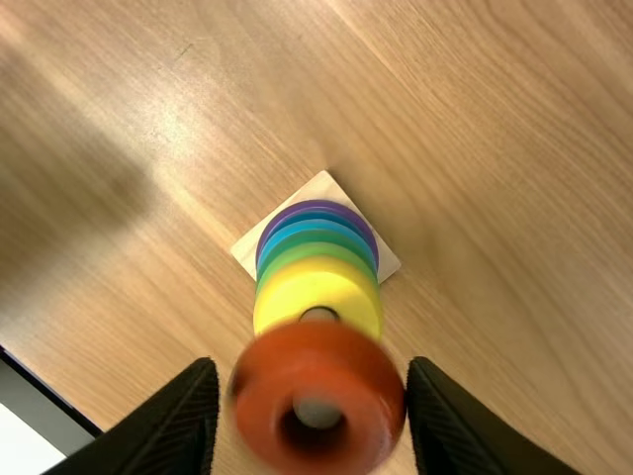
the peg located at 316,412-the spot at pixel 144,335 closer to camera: The peg located at 316,412
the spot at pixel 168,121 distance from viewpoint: 26.0 cm
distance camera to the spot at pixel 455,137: 26.4 cm
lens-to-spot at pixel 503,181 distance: 26.9 cm
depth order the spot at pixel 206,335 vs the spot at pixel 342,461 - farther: The spot at pixel 206,335
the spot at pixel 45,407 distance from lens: 32.4 cm
